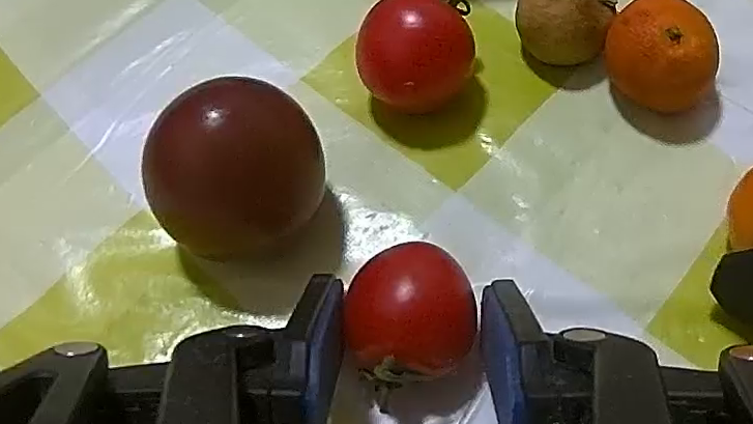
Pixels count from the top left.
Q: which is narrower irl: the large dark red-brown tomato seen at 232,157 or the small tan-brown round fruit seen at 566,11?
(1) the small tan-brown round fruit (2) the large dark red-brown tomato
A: (1) the small tan-brown round fruit
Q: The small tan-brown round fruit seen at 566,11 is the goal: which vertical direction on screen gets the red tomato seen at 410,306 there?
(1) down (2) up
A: (2) up
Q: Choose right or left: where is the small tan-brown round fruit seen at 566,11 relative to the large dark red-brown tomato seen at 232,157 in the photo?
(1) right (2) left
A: (1) right
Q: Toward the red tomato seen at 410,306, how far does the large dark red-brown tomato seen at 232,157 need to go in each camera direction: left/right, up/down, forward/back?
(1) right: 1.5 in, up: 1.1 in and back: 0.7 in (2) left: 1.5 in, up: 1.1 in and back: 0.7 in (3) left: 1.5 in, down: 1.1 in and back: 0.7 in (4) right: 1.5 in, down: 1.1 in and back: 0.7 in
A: (4) right: 1.5 in, down: 1.1 in and back: 0.7 in
